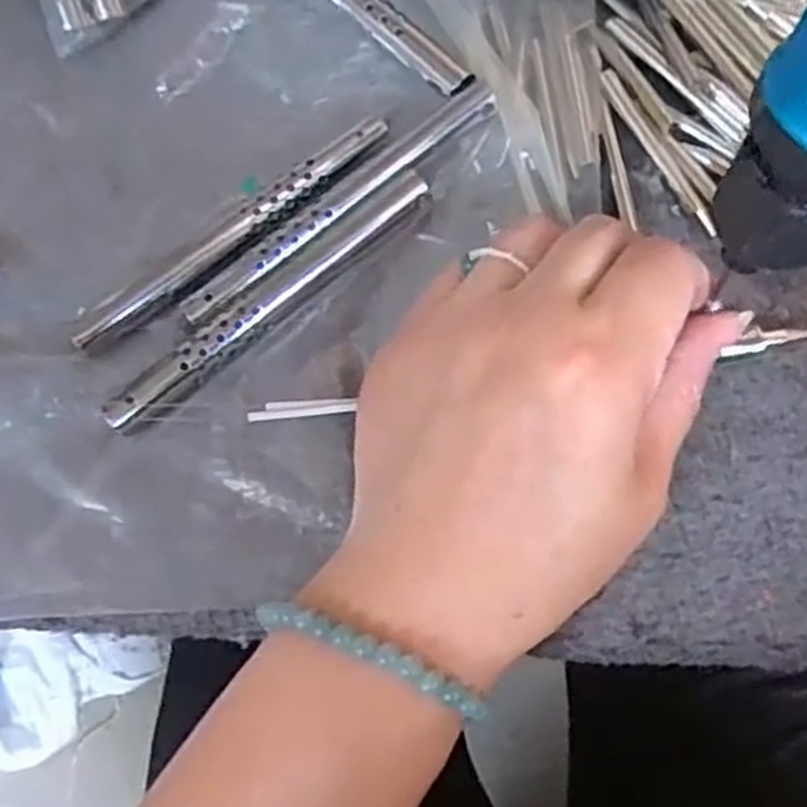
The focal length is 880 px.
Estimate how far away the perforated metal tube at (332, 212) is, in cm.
25.5
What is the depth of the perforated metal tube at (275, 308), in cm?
24.8
